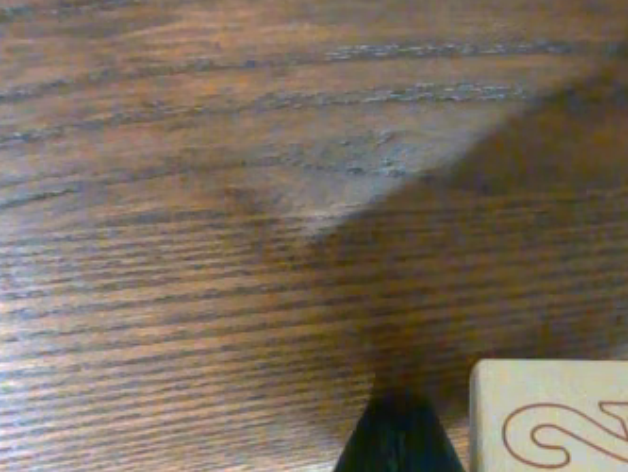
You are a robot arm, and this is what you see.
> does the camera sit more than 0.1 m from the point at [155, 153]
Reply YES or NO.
NO
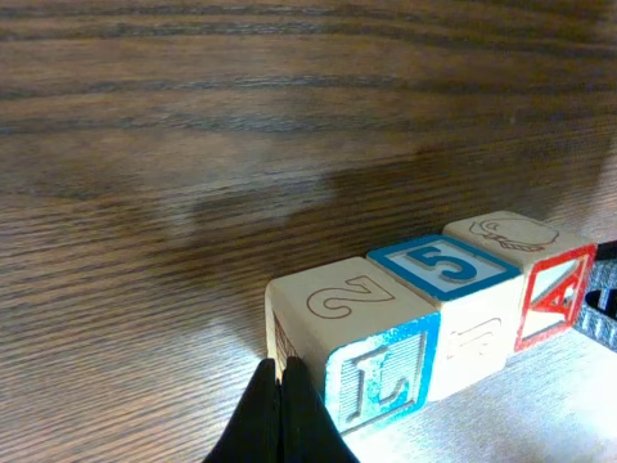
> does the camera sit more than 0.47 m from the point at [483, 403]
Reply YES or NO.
NO
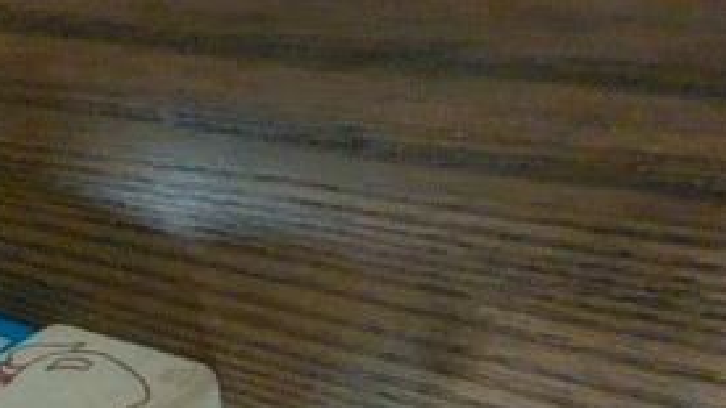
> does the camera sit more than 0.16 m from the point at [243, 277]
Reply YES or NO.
NO
